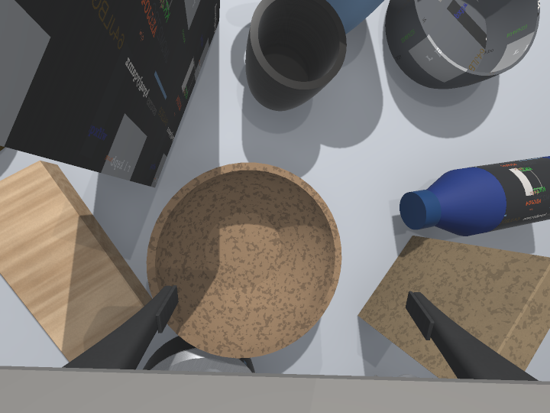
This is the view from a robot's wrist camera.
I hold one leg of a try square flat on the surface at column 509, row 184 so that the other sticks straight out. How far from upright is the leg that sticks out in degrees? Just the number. 23
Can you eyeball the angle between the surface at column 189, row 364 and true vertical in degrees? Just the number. 90
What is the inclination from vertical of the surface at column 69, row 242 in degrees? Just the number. 90
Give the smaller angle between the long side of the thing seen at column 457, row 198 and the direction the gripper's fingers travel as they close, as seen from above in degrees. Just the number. 10
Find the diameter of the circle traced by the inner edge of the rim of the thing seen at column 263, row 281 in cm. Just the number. 11.4
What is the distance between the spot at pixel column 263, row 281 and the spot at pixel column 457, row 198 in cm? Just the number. 15.9
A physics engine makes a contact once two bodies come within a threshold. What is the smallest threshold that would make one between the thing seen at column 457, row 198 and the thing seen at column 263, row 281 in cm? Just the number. 7.0
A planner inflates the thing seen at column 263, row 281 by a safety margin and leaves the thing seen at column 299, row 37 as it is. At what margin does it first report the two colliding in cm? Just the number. 4.5
